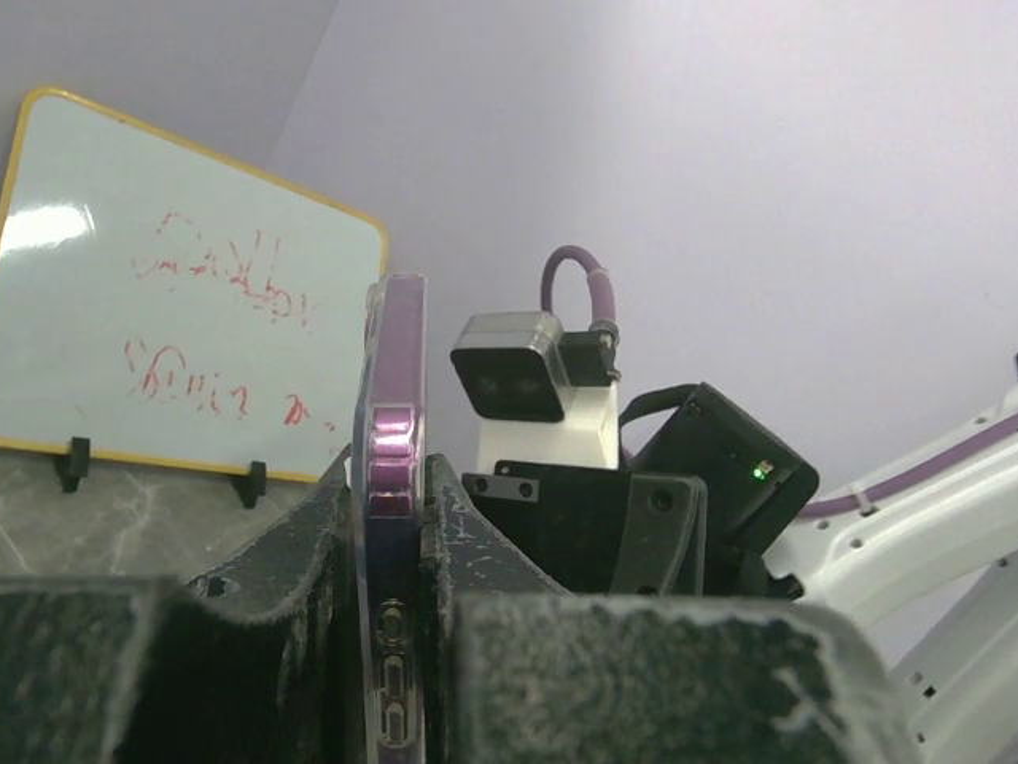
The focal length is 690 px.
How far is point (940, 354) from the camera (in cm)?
64.1
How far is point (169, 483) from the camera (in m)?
0.585
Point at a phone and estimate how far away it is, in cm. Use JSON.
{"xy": [390, 405], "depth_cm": 10.9}
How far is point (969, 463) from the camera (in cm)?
33.7
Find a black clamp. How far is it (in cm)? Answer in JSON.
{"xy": [72, 462], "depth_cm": 50.9}
